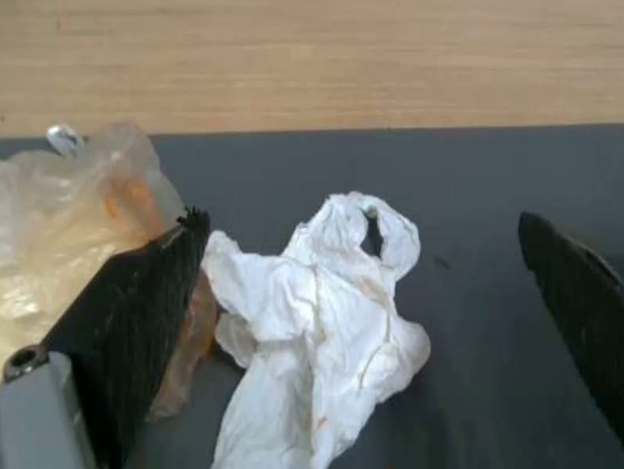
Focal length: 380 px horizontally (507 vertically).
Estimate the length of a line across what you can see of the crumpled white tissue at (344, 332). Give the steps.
True span ≈ 8.5 cm
Opposite edges: (215, 336), (425, 330)
Span in the image = √((425 - 215)² + (336 - 330)²) = 210 px
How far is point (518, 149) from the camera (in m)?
0.258
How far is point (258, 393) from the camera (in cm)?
13.1
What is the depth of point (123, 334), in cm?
7.7
